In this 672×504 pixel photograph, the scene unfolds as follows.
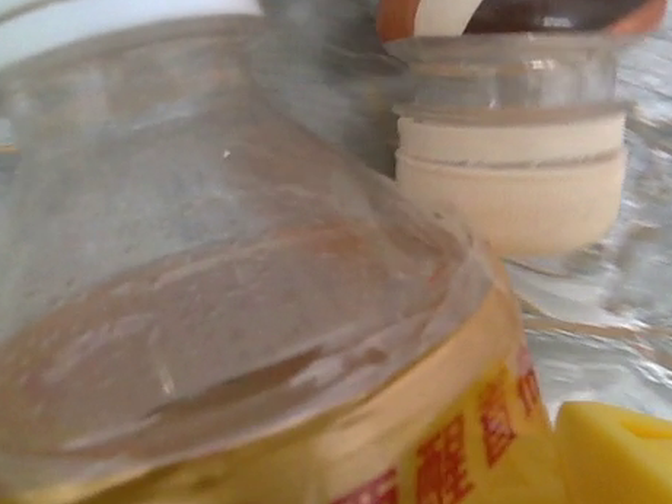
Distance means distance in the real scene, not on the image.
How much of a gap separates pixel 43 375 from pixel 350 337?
0.118 ft

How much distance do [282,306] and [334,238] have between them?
12 millimetres

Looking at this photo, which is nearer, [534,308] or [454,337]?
[454,337]

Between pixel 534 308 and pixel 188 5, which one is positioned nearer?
pixel 188 5

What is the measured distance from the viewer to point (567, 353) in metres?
0.116

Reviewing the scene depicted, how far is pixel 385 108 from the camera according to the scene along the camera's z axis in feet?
0.325

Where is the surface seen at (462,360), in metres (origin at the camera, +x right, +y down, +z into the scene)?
(0.015, 0.013, 0.072)

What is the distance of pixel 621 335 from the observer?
119mm

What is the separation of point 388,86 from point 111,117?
4.6cm

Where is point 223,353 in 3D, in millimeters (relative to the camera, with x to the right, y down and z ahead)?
(-13, 12, 67)

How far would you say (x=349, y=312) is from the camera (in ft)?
0.228

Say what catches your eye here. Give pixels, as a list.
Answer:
- clear plastic bottle [222,306]

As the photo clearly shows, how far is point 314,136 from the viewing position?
9.6cm

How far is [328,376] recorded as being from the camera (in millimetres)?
65

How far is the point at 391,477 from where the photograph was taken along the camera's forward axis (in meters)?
0.065

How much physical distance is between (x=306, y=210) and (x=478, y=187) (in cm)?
2.4

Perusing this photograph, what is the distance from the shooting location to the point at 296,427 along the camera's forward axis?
0.062 metres
